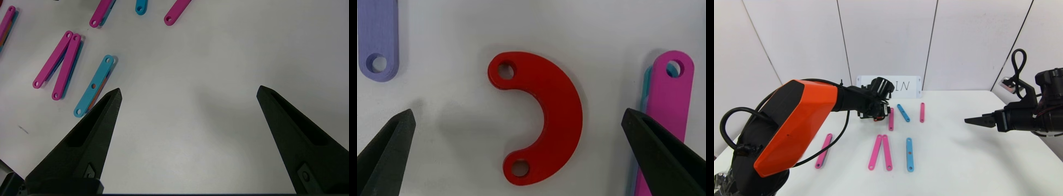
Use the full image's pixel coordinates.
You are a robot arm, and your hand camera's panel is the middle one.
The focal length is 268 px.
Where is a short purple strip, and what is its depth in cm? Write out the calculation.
Position in the image: (378, 31)
Opposite edges: (357, 32), (398, 31)
Apparent span = √((398 - 357)² + (32 - 31)²) = 41 px
Physical span ≈ 2.0 cm
Distance from the camera = focal length · physical span / apparent span = 268 · 2.0 / 41 = 13.1 cm
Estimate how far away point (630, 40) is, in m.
0.14
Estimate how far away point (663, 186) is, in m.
0.09
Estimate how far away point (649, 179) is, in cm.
10.1
